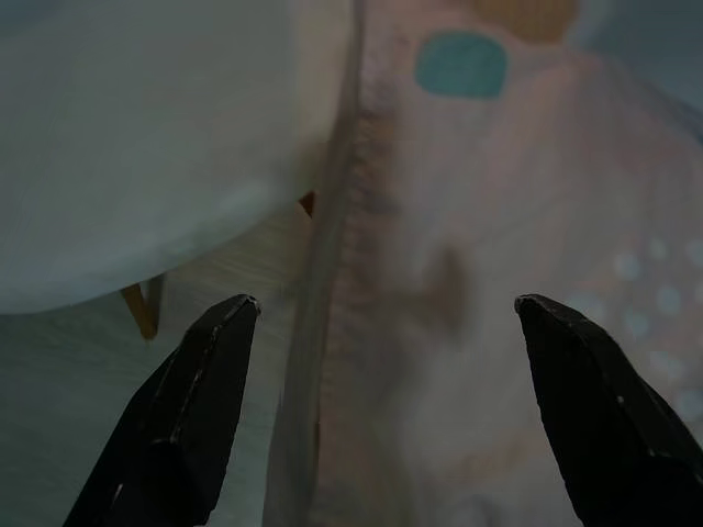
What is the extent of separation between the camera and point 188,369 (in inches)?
3.07

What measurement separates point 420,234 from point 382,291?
0.03 meters

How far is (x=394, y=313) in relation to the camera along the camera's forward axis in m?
0.19

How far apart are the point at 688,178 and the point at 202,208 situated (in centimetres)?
32.0

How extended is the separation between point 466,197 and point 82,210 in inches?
12.41

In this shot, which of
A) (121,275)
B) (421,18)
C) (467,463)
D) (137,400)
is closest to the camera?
(137,400)

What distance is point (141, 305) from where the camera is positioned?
704 mm

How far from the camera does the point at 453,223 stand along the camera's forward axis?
7.57 inches

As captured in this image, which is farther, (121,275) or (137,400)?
(121,275)

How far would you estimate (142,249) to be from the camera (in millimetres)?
351

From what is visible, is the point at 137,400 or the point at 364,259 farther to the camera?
the point at 364,259

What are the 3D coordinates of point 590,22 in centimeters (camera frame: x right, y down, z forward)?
(12.5, -12.8, 23.6)

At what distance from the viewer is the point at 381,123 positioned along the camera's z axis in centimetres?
20.4

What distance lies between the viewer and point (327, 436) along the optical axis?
178 mm

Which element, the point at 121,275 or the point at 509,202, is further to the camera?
the point at 121,275

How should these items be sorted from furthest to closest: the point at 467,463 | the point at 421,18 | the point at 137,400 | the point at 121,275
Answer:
the point at 121,275
the point at 421,18
the point at 467,463
the point at 137,400

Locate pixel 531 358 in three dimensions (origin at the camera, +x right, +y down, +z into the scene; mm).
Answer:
(42, 22, 106)

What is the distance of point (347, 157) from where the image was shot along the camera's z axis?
0.21 meters

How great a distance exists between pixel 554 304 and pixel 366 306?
9.8 centimetres

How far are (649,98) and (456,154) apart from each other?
4.39 inches

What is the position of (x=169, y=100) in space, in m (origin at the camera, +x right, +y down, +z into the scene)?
(-0.172, -0.151, 0.412)

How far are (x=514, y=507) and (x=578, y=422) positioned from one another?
0.361 feet

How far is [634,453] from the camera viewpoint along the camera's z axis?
0.07 metres
